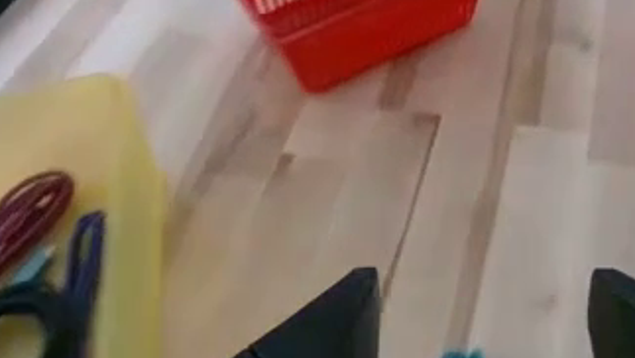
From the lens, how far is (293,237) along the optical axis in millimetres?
348

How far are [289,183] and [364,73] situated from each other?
0.310 ft

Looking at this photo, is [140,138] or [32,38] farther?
[32,38]

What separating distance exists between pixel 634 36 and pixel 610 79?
0.044 m

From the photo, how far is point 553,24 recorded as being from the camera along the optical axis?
40.6cm

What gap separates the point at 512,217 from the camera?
323 millimetres

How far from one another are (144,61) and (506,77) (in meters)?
0.250

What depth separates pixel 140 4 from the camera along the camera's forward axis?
20.17 inches

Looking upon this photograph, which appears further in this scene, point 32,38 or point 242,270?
point 32,38

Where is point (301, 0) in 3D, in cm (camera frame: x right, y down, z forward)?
(-0.9, -12.7, 46.6)

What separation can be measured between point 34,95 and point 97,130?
0.116 feet

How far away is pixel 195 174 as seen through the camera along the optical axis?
0.391 metres

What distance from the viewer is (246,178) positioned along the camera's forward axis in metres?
0.381

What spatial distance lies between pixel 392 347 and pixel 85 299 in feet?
0.520

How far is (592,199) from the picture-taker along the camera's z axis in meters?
0.319

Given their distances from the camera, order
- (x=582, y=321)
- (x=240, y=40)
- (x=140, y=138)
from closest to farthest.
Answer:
(x=582, y=321) < (x=140, y=138) < (x=240, y=40)

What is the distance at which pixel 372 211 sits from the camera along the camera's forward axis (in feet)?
1.137

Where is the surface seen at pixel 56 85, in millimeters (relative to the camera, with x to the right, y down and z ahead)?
(-135, -49, 363)

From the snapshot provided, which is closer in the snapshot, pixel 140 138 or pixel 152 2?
pixel 140 138

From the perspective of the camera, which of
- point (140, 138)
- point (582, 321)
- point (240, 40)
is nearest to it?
point (582, 321)

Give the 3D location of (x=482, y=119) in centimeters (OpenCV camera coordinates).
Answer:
(9.9, -3.6, 36.9)

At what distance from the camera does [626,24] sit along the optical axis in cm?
39.1

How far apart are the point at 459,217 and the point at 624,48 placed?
0.165m
